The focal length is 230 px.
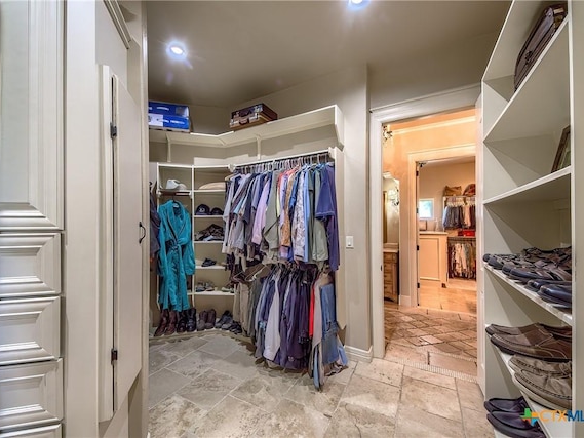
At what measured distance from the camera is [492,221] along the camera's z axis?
1448mm

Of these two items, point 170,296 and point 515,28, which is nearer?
point 515,28

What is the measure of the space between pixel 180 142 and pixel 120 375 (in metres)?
2.53

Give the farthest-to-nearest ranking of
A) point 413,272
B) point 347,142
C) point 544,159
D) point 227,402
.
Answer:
1. point 413,272
2. point 347,142
3. point 227,402
4. point 544,159

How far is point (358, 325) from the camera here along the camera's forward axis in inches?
85.9

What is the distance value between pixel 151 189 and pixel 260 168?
1.28 m

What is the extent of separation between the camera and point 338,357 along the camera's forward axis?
6.57ft

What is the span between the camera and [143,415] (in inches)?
46.0

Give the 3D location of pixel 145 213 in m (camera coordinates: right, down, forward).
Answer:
(-0.81, -0.03, 1.20)

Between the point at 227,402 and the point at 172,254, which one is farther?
the point at 172,254

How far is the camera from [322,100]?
2.35 m

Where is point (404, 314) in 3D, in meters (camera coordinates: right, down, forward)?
(1.62, 1.38, 3.43)

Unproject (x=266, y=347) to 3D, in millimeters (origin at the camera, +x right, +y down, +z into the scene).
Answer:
(-232, 1105, 1967)

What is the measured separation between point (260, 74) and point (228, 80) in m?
0.37

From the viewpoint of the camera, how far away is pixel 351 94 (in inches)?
87.2

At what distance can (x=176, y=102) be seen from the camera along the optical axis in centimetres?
278

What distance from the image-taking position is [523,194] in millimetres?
1126

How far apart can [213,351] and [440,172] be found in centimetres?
603

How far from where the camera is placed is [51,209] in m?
0.70

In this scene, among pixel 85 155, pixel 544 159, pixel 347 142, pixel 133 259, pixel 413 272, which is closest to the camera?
pixel 85 155

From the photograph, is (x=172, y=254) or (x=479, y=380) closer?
(x=479, y=380)

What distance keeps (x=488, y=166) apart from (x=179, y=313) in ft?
10.3

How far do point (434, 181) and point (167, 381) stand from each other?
6.34 metres
